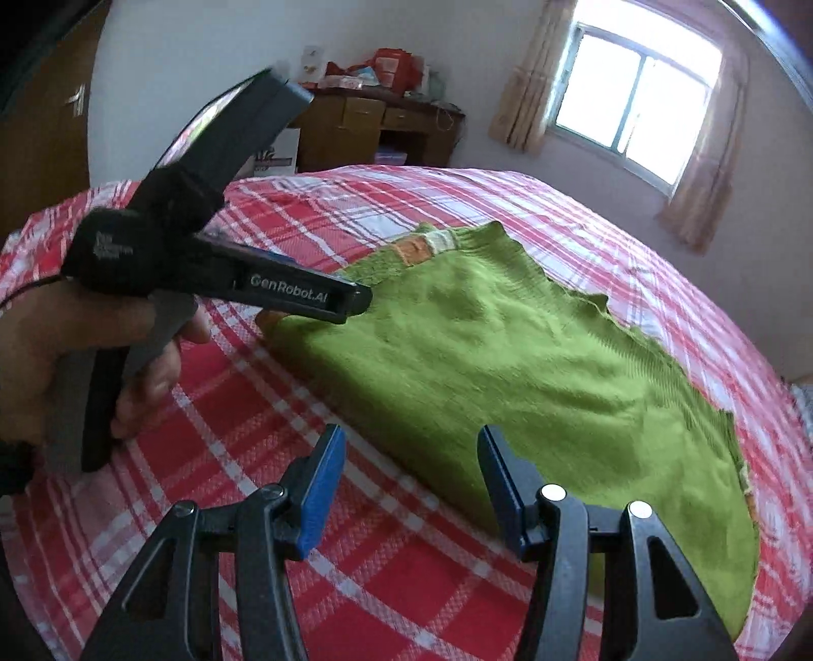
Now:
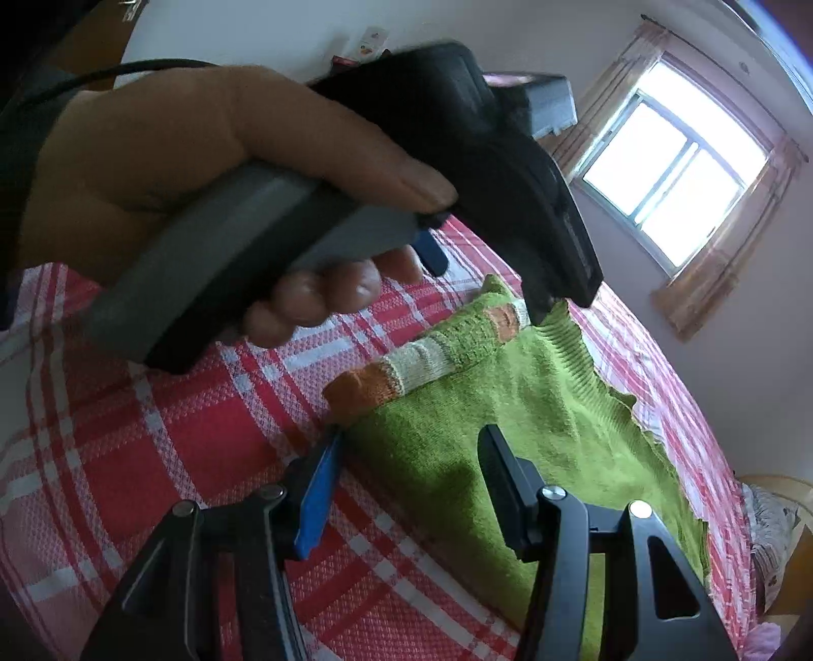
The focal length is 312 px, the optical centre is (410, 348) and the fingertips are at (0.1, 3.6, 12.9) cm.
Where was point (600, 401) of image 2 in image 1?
[555, 301]
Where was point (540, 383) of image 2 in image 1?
[454, 287]
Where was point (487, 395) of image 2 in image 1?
[380, 301]
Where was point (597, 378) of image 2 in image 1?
[551, 283]
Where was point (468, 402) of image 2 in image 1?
[368, 312]
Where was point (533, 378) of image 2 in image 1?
[448, 285]
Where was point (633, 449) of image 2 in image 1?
[605, 339]
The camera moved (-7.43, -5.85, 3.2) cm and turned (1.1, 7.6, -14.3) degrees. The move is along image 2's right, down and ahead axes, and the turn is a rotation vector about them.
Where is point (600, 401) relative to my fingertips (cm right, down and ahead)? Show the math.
Match in image 1: (555, 301)
Lens distortion: too large to triangulate
Depth by eye ~ 24.2 cm
Right of the camera ~ 17.3 cm
Down from the camera ~ 4.8 cm
From the fingertips = (right, down, depth) - fingertips = (17.3, 4.8, 24.2) - (0.1, 3.6, 12.9) = (17.2, 1.2, 11.3) cm
Is that point where the fingertips would close? no
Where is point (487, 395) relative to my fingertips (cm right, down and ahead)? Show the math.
Match in image 1: (380, 301)
Lens distortion: small
With the camera's turn undone = (380, 301) rotated by (-1.1, -7.6, 14.3) degrees = (350, 295)
Shift in x = 350 - 487 = -137 px
Pixels from centre = 350 - 410 = -60 px
Depth = (focal length * move right - pixels from centre * move ahead) / shift = (312 * (-7.43) - (-60) * 3.2) / (-137) = (-2318.16 - (-192)) / (-137) = -2126.16 / (-137) = 15.5 cm
Right of the camera = (x - centre x) * depth / focal length = (487 - 410) * 15.5 / 312 = 3.8 cm
Down from the camera = (y - centre y) * depth / focal length = (395 - 348) * 15.5 / 312 = 2.3 cm
From the fingertips = (right, down, depth) - fingertips = (3.8, 2.3, 15.5) - (0.1, 3.6, 12.9) = (3.7, -1.3, 2.6) cm
Is that point where the fingertips would close? no
